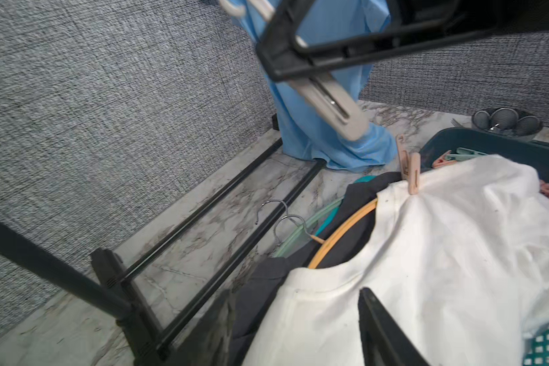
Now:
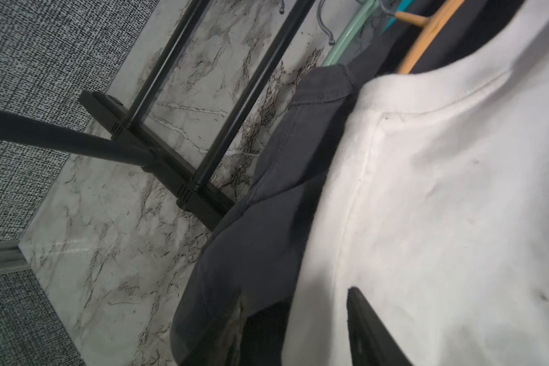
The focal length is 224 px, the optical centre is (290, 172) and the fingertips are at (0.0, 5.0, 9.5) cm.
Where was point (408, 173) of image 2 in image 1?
[309, 330]
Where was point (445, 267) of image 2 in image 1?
out of view
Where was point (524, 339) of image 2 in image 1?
out of view
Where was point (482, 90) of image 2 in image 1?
[350, 282]
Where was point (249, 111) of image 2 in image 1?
[224, 280]
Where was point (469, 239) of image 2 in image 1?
out of view
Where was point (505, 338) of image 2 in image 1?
out of view
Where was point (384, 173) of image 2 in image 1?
[294, 328]
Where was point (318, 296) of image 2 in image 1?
out of view
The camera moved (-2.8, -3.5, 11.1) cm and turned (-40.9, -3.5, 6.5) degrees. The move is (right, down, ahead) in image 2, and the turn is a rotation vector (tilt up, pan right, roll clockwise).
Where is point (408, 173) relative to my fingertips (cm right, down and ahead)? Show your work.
In image 1: (309, 330)
Lens distortion: small
Without the rotation = (309, 330) rotated by (40.9, 3.5, -6.5) degrees = (325, 147)
Shift in x = 325 - 408 = -83 px
Pixels from centre = 325 - 290 = 35 px
Depth = (focal length * move right - pixels from centre * move ahead) / shift = (224 * (-2.8) - 35 * 11.1) / (-83) = (-627.2 - 388.5) / (-83) = -1015.7 / (-83) = 12.2 cm
Right of the camera = (x - centre x) * depth / focal length = (408 - 290) * 12.2 / 224 = 6.4 cm
Down from the camera = (y - centre y) * depth / focal length = (173 - 172) * 12.2 / 224 = 0.1 cm
From the fingertips = (right, down, depth) - fingertips = (6.4, 0.1, 12.2) - (0.0, 5.0, 9.5) = (6.4, -4.9, 2.7) cm
Is that point where the fingertips would close? no
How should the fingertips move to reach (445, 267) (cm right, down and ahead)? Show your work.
In image 1: out of view, so can't triangulate
Estimated depth: about 11.1 cm
Right of the camera: about 7.7 cm
Down from the camera: about 4.4 cm
From the fingertips = (right, down, depth) - fingertips = (7.7, 4.4, 11.1) - (0.0, 5.0, 9.5) = (7.7, -0.6, 1.6) cm
Is that point where the fingertips would close? no
